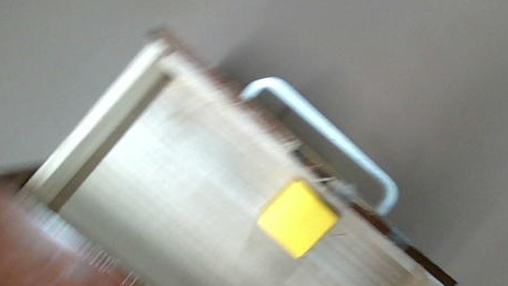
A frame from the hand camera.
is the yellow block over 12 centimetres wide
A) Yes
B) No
B) No
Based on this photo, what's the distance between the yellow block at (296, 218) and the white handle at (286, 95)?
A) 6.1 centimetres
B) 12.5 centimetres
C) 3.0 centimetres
B) 12.5 centimetres
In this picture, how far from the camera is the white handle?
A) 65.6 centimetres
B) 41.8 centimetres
B) 41.8 centimetres
